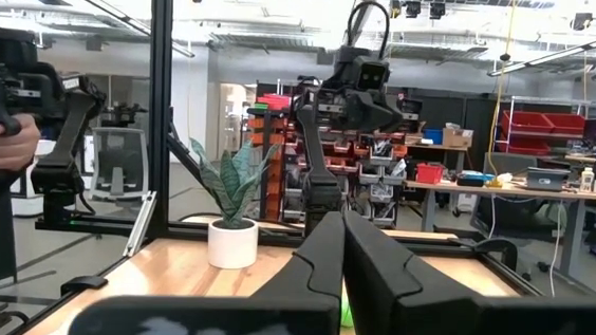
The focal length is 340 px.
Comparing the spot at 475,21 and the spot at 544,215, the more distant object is the spot at 475,21.
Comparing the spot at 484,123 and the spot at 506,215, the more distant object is the spot at 484,123.
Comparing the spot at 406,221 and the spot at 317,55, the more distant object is the spot at 317,55.
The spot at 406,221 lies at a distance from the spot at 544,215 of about 1.14 m.
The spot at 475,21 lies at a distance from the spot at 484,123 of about 1.38 m.
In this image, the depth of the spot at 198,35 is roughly 4.83 m.
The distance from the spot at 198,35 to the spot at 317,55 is 1.70 m.
